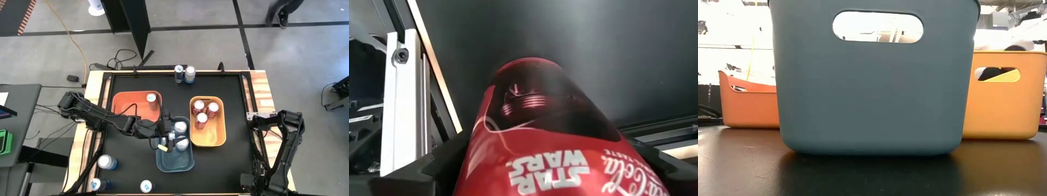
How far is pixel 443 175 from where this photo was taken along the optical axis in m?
0.07

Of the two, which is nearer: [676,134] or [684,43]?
[684,43]

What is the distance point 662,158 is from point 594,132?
0.03m

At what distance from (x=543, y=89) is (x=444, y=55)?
0.08 metres

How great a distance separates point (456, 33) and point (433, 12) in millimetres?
18

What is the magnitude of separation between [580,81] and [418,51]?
113mm

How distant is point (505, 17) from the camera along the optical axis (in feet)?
0.42

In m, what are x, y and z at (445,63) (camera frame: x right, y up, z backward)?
(-0.053, 0.024, -0.137)

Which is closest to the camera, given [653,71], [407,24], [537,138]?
[537,138]

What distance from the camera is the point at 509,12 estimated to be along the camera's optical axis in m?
0.13

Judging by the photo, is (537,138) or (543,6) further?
(543,6)

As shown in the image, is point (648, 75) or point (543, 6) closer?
point (543, 6)

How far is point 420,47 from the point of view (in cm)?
12.9

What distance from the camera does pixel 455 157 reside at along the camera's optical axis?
75 millimetres

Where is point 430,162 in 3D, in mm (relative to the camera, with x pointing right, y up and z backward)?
(-31, -21, -66)

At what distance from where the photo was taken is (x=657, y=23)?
13.5cm

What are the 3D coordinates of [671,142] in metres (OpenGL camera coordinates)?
(0.123, -0.037, -0.169)

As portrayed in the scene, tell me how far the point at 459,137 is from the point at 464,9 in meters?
0.08

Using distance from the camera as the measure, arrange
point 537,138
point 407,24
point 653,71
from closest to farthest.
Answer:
point 537,138
point 407,24
point 653,71

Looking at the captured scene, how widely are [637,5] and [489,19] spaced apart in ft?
0.31

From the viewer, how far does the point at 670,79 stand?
152 mm

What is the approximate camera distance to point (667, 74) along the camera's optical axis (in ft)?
0.49

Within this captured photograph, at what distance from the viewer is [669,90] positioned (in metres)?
0.16
